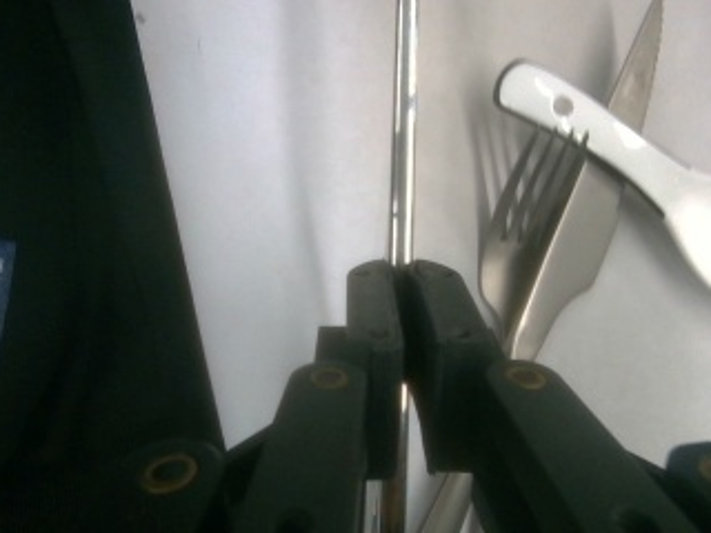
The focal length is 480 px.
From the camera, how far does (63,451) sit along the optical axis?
0.224 meters

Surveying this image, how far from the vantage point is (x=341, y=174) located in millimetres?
161

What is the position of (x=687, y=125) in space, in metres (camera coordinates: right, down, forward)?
(0.121, -0.051, 0.174)

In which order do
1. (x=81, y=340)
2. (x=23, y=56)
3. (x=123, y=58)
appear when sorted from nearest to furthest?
(x=123, y=58)
(x=23, y=56)
(x=81, y=340)

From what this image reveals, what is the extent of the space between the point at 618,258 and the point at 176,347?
0.187 meters

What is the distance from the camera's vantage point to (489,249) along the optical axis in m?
0.165

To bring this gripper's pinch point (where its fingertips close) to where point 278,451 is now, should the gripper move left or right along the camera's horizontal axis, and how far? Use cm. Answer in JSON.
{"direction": "left", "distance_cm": 1.8}

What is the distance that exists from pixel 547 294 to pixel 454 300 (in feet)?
0.285

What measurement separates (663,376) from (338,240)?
129mm

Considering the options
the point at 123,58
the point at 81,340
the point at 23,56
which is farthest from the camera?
the point at 81,340

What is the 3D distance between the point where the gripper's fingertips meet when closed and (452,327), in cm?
3.8

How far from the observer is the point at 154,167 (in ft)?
0.506

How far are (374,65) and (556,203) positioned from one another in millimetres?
76

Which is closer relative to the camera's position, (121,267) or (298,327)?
(298,327)

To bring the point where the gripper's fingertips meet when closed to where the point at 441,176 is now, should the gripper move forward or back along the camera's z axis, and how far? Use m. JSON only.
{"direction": "forward", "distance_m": 0.052}

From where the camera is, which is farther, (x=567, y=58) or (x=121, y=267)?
(x=121, y=267)

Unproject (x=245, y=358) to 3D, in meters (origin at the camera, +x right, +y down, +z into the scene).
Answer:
(-0.036, 0.030, 0.160)

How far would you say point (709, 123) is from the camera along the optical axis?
17.5 centimetres

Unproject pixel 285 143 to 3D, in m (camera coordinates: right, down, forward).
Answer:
(-0.023, -0.041, 0.159)

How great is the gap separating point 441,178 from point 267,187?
0.058 metres

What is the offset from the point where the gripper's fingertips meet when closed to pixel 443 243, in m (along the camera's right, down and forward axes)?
(0.021, -0.015, 0.053)

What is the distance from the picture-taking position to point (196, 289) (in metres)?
0.157

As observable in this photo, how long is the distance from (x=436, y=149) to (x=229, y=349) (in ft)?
0.316

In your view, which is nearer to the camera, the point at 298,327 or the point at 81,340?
the point at 298,327

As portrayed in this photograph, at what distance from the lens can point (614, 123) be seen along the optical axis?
0.484 ft

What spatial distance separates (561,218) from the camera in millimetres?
155

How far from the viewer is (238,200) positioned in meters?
0.158
